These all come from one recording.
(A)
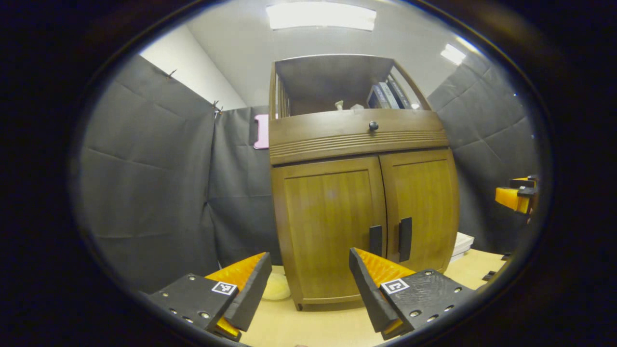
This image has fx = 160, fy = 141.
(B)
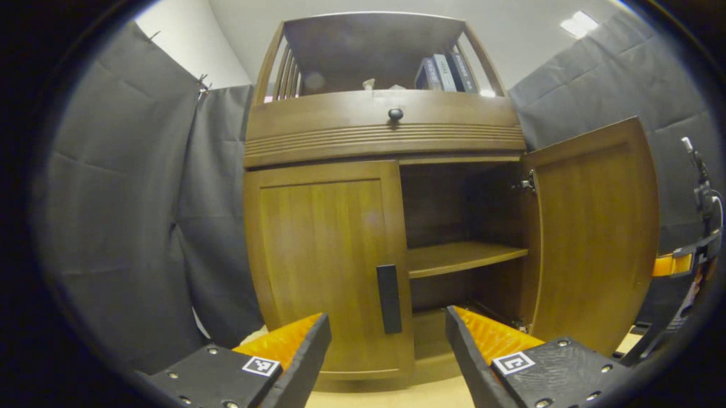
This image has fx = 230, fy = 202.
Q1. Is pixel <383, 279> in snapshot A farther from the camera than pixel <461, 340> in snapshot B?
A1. Nope.

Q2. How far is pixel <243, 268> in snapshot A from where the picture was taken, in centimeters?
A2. 8.9 cm.

